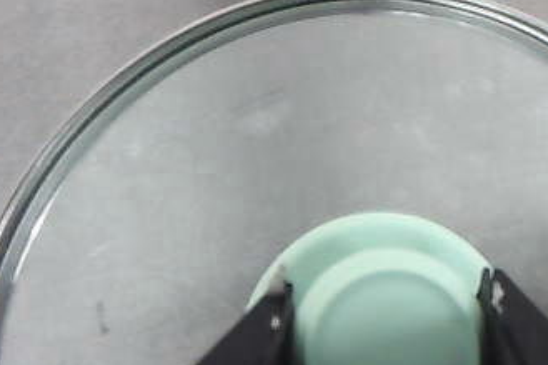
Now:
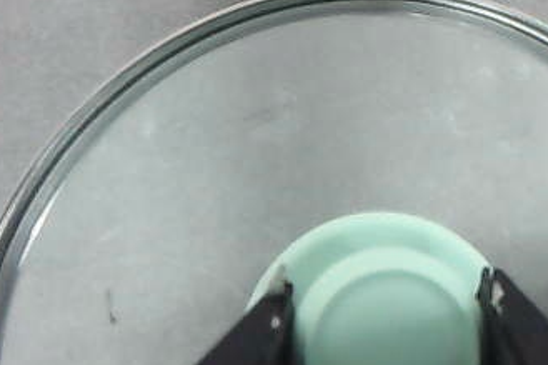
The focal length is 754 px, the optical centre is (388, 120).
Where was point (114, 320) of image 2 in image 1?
[105, 331]
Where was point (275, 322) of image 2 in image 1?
on the gripper
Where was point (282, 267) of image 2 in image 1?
on the gripper
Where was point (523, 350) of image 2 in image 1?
on the gripper
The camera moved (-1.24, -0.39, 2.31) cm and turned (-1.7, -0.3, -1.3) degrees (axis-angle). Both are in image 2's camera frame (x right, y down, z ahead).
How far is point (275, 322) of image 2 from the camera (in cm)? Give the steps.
In image 1: it moves with the camera, so can't triangulate
Depth by eye ≈ 10.4 cm
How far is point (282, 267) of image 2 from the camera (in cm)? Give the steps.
In image 1: it moves with the camera, so can't triangulate
Depth by eye ≈ 11.6 cm
